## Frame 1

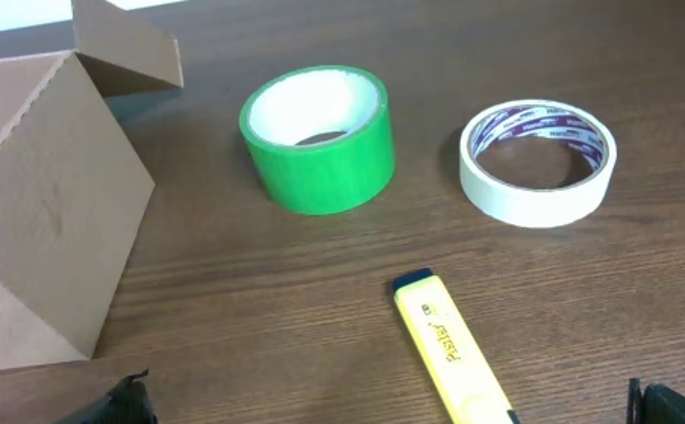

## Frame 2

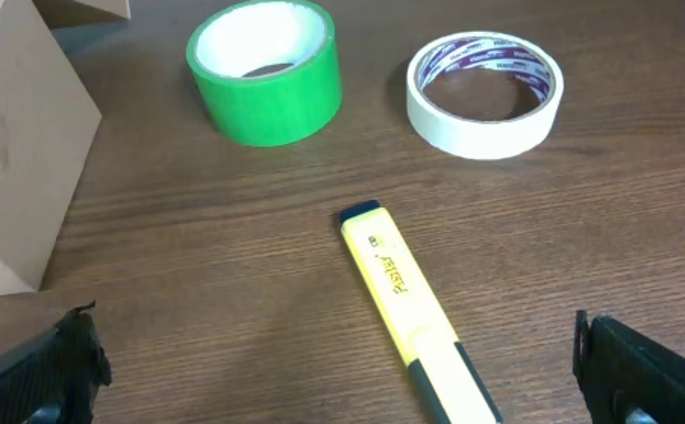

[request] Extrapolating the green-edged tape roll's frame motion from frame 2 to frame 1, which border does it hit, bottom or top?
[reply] Bottom
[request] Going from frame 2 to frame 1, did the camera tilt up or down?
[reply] Up
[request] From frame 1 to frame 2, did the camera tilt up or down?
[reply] Down
